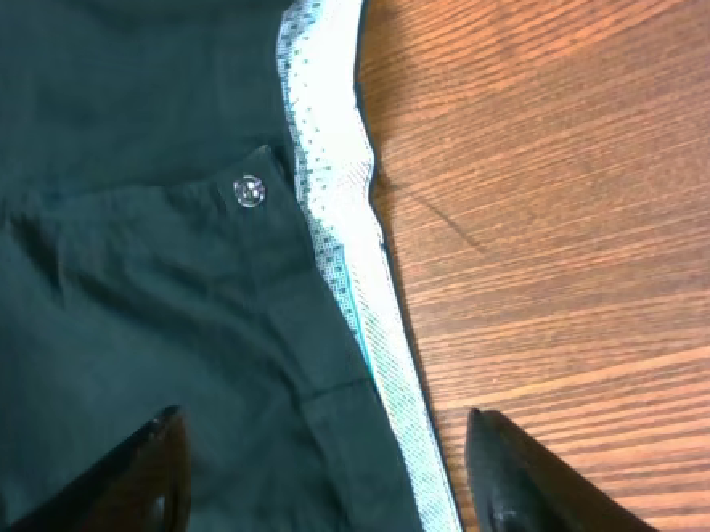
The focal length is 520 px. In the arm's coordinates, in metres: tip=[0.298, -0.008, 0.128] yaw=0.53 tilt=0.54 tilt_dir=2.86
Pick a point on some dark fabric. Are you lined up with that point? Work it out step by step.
Dark fabric: pixel (79, 298)
Spot straight below the gripper: (466, 310)
Offset right in the picture: about -0.221 m
Offset up in the picture: about -0.007 m, after correcting for the viewing angle (in raw pixels, the point is above the landing spot)
Picture right, in the arm's axes = (cos(yaw), sin(yaw)) = (cos(0.53), sin(0.53)) = (0.863, 0.506)
Picture up, in the arm's axes = (-sin(yaw), cos(yaw)) = (-0.506, 0.863)
Move = offset right * picture right + offset up * picture up = -0.221 * (0.863, 0.506) + (-0.007) * (-0.506, 0.863) = (-0.187, -0.118) m
New position = tip + move = (0.298, -0.008) + (-0.187, -0.118) = (0.111, -0.126) m
Distance to move = sqrt((-0.187)^2 + (-0.118)^2) = 0.221 m
Lined up (within 0.02 m)? 0.221 >= 0.02, so no
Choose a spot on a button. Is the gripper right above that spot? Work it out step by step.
Button: pixel (251, 192)
Spot straight below the gripper: (466, 310)
Offset right in the picture: about -0.103 m
Offset up in the picture: about 0.052 m
Picture right, in the arm's axes = (cos(yaw), sin(yaw)) = (cos(0.53), sin(0.53)) = (0.863, 0.506)
Picture up, in the arm's axes = (-sin(yaw), cos(yaw)) = (-0.506, 0.863)
Move = offset right * picture right + offset up * picture up = -0.103 * (0.863, 0.506) + 0.052 * (-0.506, 0.863) = (-0.115, -0.007) m
New position = tip + move = (0.298, -0.008) + (-0.115, -0.007) = (0.183, -0.015) m
Distance to move = sqrt((-0.115)^2 + (-0.007)^2) = 0.115 m
Lined up (within 0.02 m)? 0.115 >= 0.02, so no
